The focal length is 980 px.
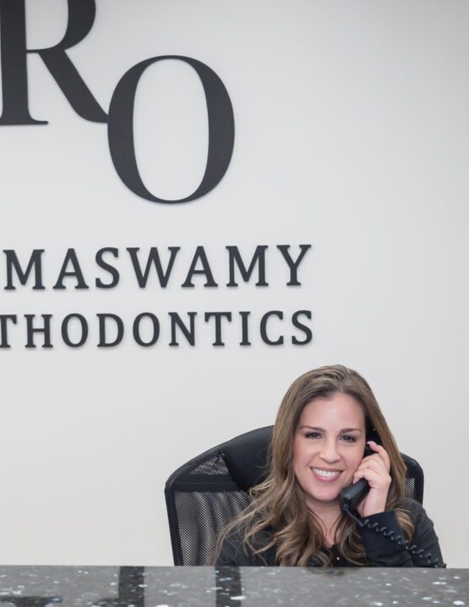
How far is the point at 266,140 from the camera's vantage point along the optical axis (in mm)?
3693

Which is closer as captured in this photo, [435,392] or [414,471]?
[414,471]

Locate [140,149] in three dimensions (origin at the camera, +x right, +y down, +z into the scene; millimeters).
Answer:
(-355, -580, 3715)

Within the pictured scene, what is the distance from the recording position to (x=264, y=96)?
3.68m

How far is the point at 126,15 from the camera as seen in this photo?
3.69 m

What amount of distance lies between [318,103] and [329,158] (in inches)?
8.1

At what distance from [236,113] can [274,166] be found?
24cm

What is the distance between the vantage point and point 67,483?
379cm

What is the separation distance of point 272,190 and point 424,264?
0.63 meters

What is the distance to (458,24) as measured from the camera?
3636 millimetres

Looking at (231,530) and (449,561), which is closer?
(231,530)

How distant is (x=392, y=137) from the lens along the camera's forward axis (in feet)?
12.0

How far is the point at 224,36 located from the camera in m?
3.68

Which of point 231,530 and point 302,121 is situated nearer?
point 231,530

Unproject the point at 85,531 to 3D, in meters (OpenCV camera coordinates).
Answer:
(-0.57, 0.88, 3.78)

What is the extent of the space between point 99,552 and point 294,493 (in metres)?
1.76

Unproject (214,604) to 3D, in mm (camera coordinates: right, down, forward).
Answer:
(-22, 327, 1063)

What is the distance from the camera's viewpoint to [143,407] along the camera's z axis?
3.76 m

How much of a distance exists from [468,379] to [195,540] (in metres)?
1.67

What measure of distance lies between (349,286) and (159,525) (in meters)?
1.16

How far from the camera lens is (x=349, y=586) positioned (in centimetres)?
113
